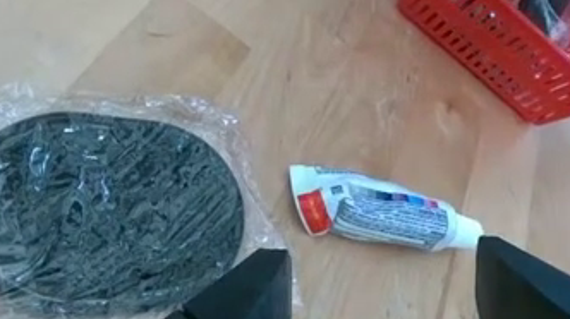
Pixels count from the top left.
The true width of the white toothpaste tube at pixel 356,206 is 2.7 cm.
The white toothpaste tube at pixel 356,206 appears at a camera distance of 24.3 cm.
Taking depth into account, the white toothpaste tube at pixel 356,206 and the bagged dark disc at pixel 97,204 are 10.5 cm apart.
